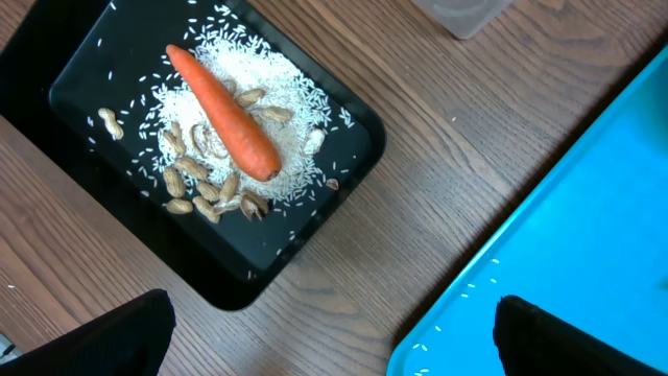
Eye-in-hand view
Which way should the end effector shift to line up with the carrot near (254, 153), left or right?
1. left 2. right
1

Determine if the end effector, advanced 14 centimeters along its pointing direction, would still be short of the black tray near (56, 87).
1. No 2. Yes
2

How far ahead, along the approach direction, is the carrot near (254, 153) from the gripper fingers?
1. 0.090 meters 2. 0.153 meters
2

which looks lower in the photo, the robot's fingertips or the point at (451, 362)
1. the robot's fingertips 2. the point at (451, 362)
2

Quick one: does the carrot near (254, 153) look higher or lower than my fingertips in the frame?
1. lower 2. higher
2

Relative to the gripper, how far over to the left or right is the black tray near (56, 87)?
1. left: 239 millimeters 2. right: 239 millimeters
1

